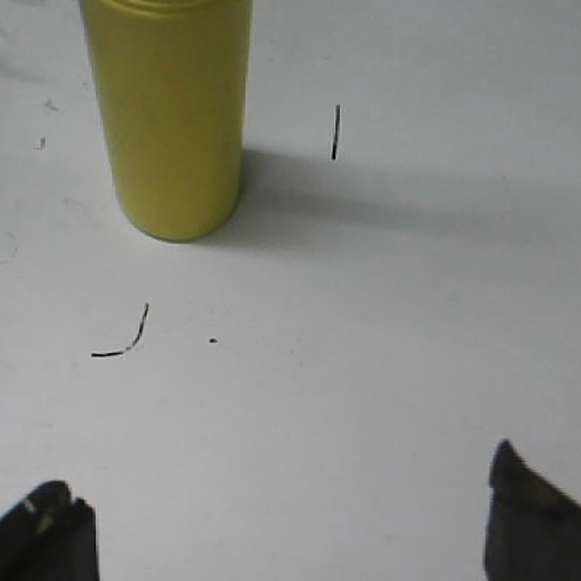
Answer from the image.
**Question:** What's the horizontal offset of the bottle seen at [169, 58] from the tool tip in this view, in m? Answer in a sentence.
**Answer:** To line the gripper up with the bottle seen at [169, 58], it needs to move 0.041 m to the left.

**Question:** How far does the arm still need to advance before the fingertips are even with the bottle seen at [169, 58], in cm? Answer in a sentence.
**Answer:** Along the gripper's pointing direction, the bottle seen at [169, 58] lies ahead of the fingertips by 17.3 cm.

